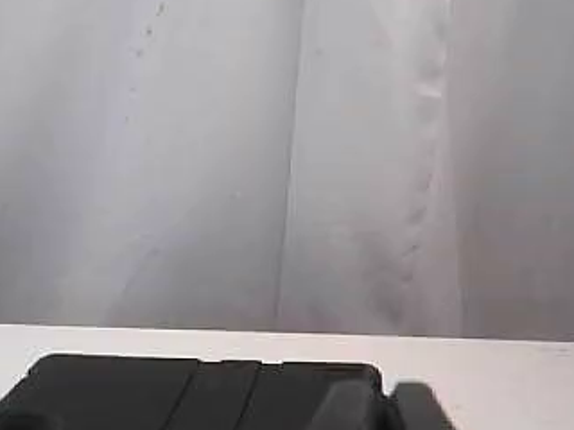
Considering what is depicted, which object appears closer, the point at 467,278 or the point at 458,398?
the point at 458,398

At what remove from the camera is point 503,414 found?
581 millimetres

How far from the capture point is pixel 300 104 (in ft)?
2.637

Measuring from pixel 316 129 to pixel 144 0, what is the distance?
19.0 cm

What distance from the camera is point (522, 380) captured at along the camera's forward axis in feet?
2.057

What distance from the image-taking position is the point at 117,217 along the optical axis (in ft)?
2.819

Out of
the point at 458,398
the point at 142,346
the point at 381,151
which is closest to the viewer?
the point at 458,398

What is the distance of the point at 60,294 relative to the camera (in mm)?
888

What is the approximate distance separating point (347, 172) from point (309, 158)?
37 mm

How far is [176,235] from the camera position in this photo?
85.3cm

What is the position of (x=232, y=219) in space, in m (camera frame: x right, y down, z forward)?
(-0.051, 0.004, 0.841)

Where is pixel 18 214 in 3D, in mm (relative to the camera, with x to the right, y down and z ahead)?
(-255, 0, 878)

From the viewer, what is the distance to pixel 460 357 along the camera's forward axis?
2.178 ft

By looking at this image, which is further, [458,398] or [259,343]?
[259,343]

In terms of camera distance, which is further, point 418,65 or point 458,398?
point 418,65

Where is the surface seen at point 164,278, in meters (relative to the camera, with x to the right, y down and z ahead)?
(-0.117, 0.062, 0.863)

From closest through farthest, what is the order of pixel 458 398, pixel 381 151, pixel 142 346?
pixel 458 398
pixel 142 346
pixel 381 151

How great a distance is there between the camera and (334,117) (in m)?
0.796

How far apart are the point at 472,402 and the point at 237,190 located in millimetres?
331

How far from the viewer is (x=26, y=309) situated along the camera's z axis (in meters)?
0.902

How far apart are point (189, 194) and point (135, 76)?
4.62 inches

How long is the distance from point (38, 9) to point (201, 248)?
10.06 inches

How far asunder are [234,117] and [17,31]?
0.206 metres
